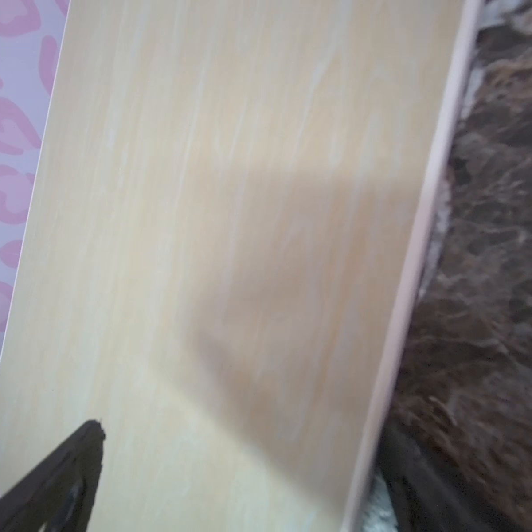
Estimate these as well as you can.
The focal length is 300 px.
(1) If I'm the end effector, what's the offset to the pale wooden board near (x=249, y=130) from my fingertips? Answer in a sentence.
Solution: Move 0.1 inches right, 3.1 inches up and 3.1 inches forward.
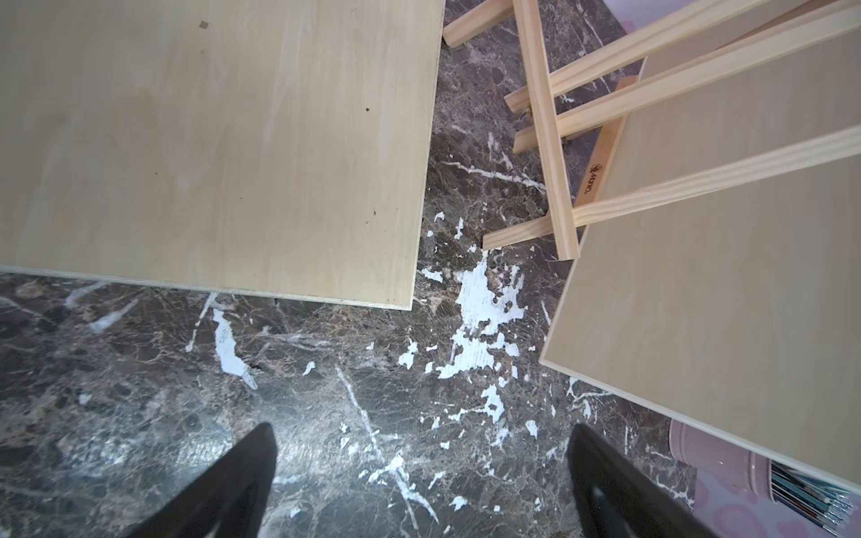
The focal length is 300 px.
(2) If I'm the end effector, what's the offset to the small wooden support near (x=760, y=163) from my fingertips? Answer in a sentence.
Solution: Move 8.0 inches right, 2.3 inches up and 4.9 inches forward.
